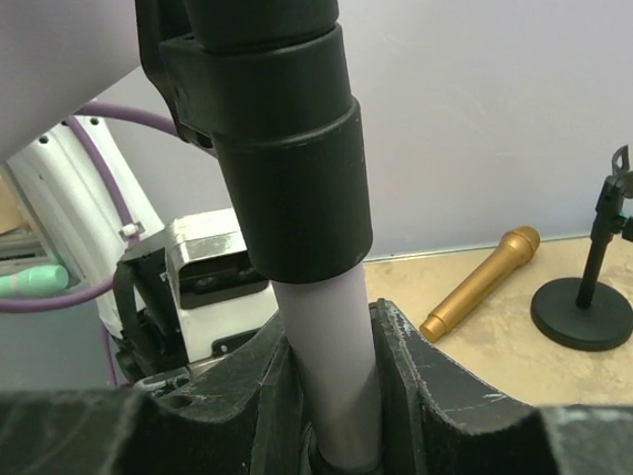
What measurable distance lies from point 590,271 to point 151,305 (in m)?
0.468

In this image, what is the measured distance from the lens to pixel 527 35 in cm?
58.9

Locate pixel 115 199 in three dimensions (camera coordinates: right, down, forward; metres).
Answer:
(-0.137, -0.026, 0.338)

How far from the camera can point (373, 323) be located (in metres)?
0.121

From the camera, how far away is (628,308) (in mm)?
539

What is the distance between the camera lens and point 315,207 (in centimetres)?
9.1

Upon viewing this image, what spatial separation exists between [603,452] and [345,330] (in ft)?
0.251

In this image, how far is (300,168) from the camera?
87mm

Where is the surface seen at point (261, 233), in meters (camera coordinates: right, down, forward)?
(-0.010, -0.001, 0.095)

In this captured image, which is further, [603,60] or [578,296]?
[603,60]

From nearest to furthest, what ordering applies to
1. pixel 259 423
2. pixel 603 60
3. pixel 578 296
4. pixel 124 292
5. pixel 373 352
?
pixel 259 423, pixel 373 352, pixel 124 292, pixel 578 296, pixel 603 60

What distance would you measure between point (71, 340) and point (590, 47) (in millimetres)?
784

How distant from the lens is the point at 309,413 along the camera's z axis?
4.61 inches

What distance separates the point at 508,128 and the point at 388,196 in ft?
0.632

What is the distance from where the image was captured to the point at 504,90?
0.627 m

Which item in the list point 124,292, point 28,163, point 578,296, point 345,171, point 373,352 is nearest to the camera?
point 345,171

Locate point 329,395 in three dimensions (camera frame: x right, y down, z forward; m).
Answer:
(0.003, 0.037, 0.111)

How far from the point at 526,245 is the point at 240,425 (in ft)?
2.111

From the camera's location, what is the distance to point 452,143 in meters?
0.671

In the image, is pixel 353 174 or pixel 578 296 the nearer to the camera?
pixel 353 174

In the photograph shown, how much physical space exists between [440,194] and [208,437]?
70.5cm

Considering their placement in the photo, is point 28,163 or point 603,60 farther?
point 603,60

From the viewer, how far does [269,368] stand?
0.295 feet
